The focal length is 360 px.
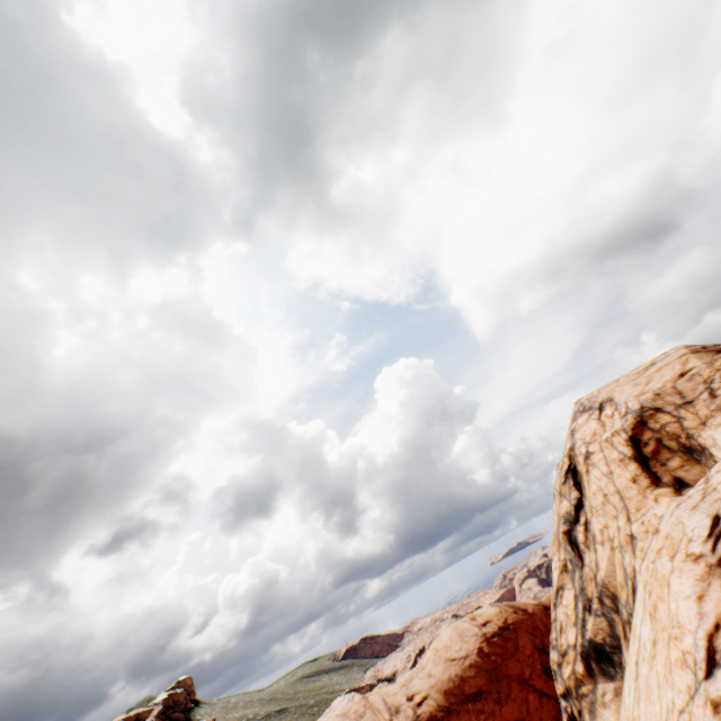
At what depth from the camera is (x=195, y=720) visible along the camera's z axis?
78062 millimetres

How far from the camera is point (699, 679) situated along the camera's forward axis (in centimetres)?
616

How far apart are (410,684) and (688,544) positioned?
1809cm

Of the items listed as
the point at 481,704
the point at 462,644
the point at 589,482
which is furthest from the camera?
the point at 462,644

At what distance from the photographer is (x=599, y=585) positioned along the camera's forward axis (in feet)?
39.8

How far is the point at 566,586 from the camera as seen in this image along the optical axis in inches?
567

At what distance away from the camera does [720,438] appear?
9.03 meters

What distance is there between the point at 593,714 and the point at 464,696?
737 centimetres

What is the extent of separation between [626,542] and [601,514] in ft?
5.36

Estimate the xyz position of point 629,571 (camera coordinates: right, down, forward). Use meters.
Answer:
(8.08, 6.35, 10.84)

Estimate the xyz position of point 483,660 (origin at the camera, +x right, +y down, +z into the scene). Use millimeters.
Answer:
(6170, 15017, 18031)

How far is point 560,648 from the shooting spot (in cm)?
1379

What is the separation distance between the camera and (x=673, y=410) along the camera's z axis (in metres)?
10.8

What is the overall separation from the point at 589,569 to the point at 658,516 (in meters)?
4.50

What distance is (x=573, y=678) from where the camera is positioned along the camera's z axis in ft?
41.8

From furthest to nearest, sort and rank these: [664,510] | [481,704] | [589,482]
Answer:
[481,704]
[589,482]
[664,510]

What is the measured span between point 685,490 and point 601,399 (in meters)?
4.60

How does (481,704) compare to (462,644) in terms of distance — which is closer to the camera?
(481,704)

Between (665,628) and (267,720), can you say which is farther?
(267,720)

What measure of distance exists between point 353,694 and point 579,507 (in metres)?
18.0

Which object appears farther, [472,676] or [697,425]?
[472,676]

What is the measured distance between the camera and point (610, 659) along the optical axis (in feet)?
38.5

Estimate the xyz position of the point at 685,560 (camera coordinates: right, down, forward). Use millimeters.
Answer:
(7082, 4357, 7855)
